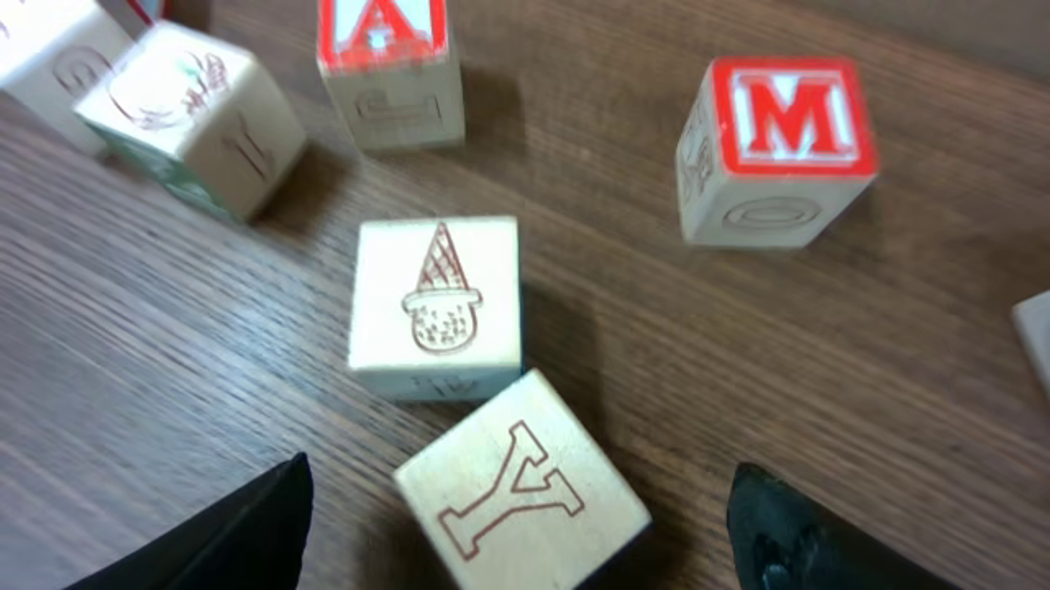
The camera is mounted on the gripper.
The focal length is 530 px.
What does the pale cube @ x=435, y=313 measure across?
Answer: 3.2 centimetres
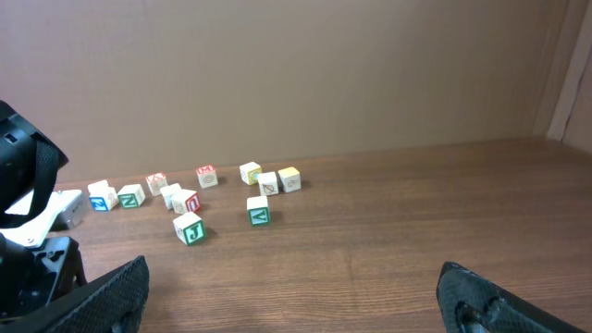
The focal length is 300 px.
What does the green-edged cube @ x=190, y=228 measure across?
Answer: 3.5 centimetres
